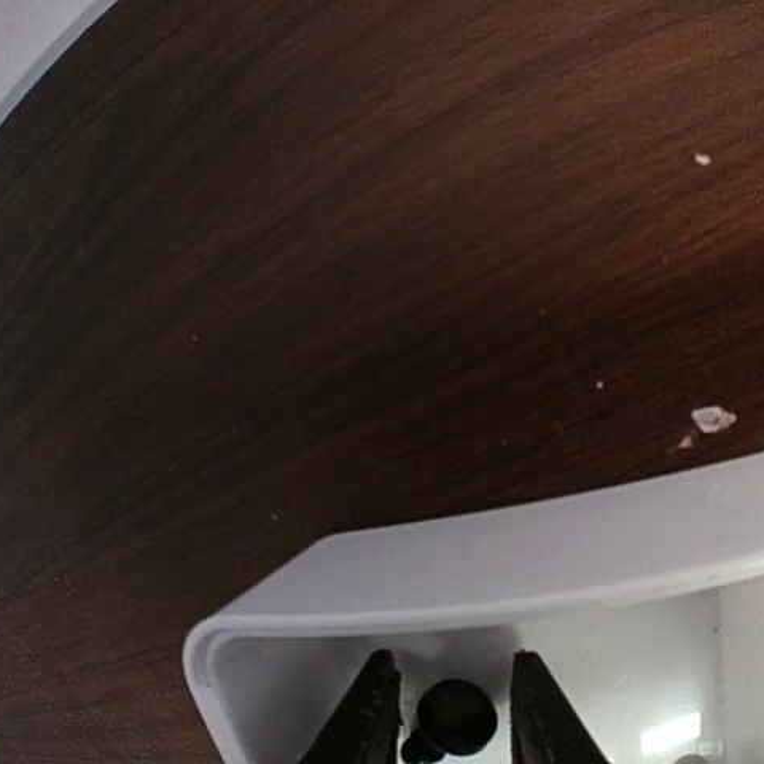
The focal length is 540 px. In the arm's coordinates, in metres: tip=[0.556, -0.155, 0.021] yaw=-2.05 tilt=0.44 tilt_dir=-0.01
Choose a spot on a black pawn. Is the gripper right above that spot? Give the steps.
Black pawn: pixel (456, 709)
Where the gripper would land: (456, 674)
Offset right in the image ≈ 0.001 m
Offset up in the image ≈ -0.005 m
Image right, in the arm's axes = (cos(yaw), sin(yaw)) = (cos(-2.05), sin(-2.05)) = (-0.461, -0.887)
Image up, in the arm's axes = (-sin(yaw), cos(yaw)) = (0.887, -0.461)
Move = offset right × image right + offset up × image up = 0.001 × (-0.461, -0.887) + (-0.005) × (0.887, -0.461) = (-0.005, 0.001) m
Target = tip + move = (0.556, -0.155) + (-0.005, 0.001) = (0.551, -0.154) m
Length of the move = √((-0.005)² + 0.001²) = 0.005 m
Lined up (within 0.02 m)? 0.005 < 0.02, so yes
